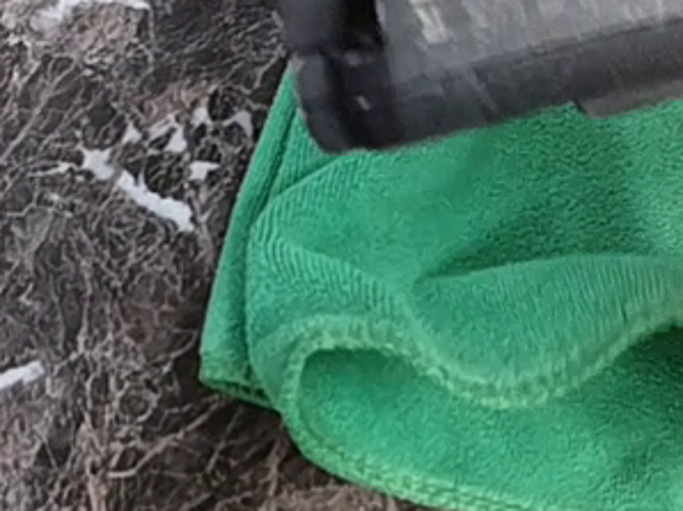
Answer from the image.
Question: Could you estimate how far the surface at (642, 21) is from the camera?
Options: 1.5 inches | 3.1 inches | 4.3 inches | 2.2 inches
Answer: 3.1 inches

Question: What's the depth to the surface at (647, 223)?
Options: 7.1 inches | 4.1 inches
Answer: 7.1 inches

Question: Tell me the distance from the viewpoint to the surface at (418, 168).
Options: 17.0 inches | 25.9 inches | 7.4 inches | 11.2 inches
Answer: 7.4 inches

